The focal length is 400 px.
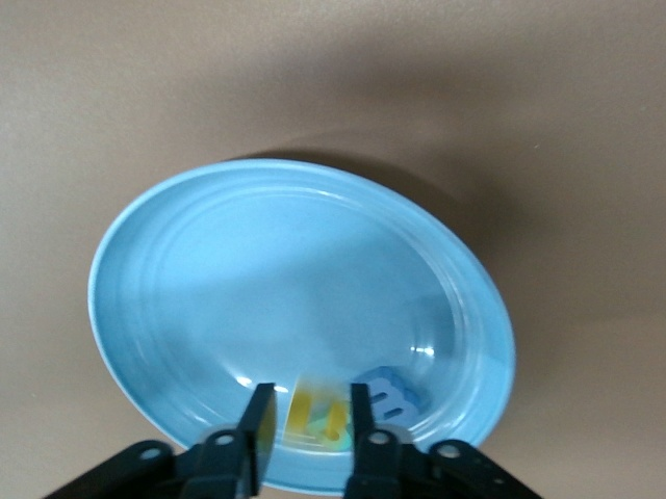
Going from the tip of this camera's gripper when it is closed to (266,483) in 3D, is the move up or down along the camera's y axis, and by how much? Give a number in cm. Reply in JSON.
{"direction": "down", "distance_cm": 7.2}

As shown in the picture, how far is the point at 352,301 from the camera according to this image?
0.606 feet

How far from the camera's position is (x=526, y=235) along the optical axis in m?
0.163

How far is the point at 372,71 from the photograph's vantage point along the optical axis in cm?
14.3

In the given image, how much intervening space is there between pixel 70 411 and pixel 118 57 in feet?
0.775

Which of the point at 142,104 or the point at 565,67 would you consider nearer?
the point at 565,67

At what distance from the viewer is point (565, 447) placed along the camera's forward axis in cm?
21.7

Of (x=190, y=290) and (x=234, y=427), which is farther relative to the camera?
(x=190, y=290)

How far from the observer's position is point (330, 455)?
22.9 centimetres

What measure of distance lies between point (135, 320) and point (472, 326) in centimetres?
15.9

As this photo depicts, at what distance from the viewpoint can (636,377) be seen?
18.8 centimetres

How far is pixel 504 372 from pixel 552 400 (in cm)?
5.6

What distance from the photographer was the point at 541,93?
0.453 ft

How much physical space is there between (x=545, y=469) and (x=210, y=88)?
0.260m

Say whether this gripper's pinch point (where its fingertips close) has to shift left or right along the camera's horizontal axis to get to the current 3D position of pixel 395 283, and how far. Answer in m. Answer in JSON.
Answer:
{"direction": "right", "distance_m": 0.036}

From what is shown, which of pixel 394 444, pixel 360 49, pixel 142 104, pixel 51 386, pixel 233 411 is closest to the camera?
pixel 394 444

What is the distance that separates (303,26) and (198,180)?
0.218ft

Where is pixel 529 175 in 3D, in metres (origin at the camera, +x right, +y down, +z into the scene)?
(0.073, -0.030, 0.152)

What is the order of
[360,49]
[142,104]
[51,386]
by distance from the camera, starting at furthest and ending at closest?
[51,386], [142,104], [360,49]

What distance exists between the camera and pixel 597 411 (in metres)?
0.201

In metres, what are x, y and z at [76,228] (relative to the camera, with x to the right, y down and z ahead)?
(-0.127, -0.013, 0.195)

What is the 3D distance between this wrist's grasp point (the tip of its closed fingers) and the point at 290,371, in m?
0.049

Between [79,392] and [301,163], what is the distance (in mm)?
230

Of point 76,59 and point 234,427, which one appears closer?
point 234,427

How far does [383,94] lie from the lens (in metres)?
0.146

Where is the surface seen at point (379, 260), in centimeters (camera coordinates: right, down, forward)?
(1.8, 0.3, 17.2)

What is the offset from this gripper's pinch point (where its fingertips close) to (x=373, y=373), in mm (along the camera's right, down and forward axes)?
(29, -2, 39)
